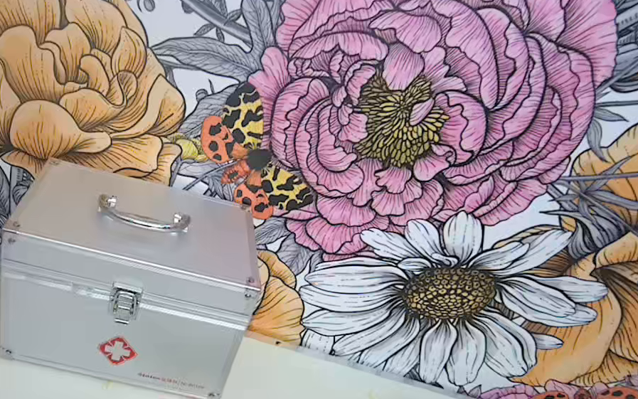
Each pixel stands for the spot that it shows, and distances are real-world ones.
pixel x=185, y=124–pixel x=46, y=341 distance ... 0.273 m.
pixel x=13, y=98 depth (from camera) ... 0.504 m.
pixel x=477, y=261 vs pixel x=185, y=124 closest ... Pixel x=185, y=124.
